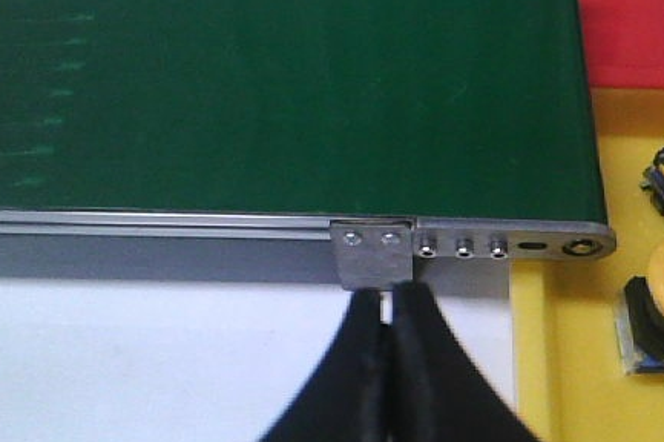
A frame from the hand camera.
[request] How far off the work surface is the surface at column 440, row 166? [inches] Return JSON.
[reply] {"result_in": 2.8}
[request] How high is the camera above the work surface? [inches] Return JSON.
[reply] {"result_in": 13.4}
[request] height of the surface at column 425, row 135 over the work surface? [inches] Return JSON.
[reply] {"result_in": 2.8}
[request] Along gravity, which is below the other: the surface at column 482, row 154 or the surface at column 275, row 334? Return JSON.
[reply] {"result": "surface at column 275, row 334"}
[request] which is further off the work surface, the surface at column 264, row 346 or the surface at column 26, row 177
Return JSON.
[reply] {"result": "surface at column 26, row 177"}
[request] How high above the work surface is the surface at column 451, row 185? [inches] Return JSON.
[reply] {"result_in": 2.8}
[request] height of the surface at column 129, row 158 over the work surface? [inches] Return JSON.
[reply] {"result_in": 2.8}
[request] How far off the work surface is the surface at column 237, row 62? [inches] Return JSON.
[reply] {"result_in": 2.8}
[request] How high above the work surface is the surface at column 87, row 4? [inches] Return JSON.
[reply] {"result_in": 2.8}
